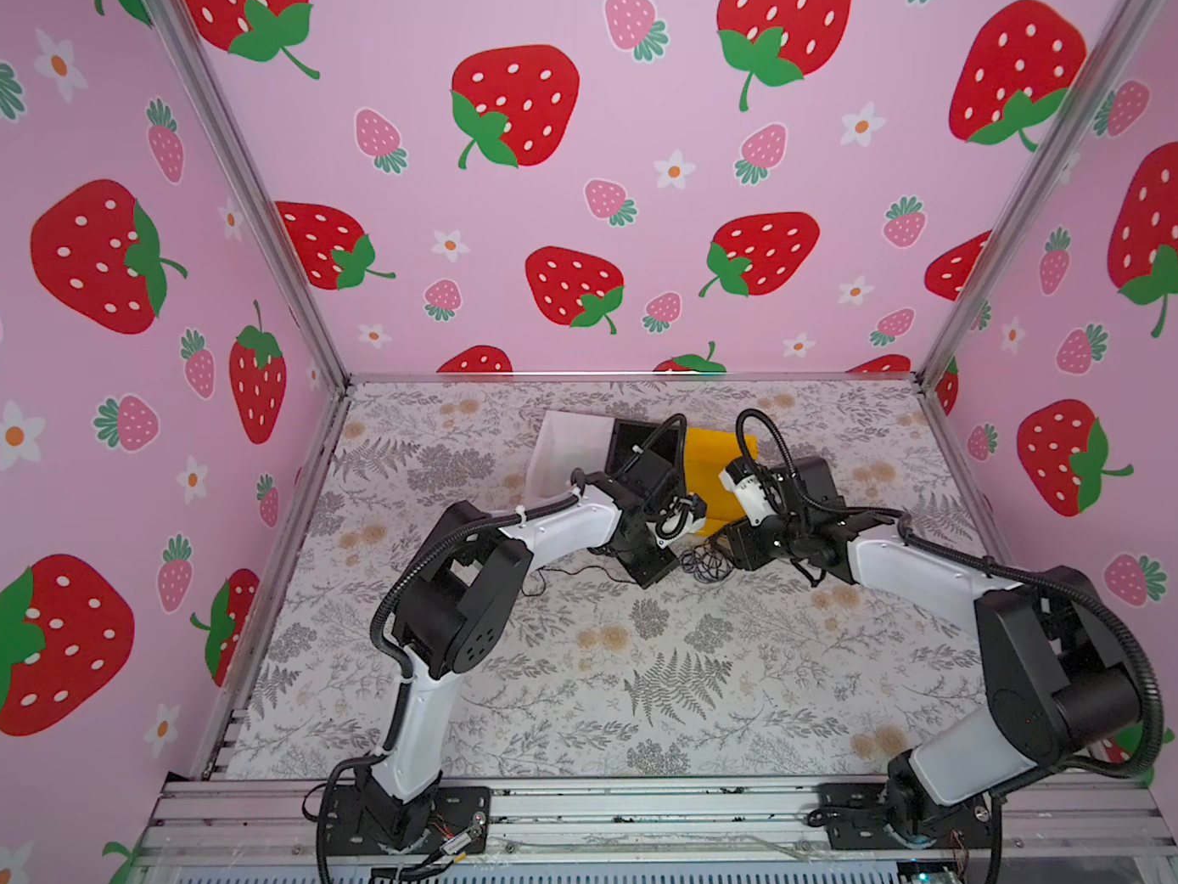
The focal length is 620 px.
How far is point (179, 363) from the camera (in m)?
0.819
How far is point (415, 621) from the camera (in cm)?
54.3
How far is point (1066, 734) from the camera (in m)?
0.448
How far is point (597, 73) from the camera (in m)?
0.848
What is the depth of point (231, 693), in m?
0.899
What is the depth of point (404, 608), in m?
0.555
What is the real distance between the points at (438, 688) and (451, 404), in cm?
71.5
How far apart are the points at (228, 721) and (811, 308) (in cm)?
114.1
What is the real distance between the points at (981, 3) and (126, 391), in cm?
115.2
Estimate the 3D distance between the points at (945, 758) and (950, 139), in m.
0.835
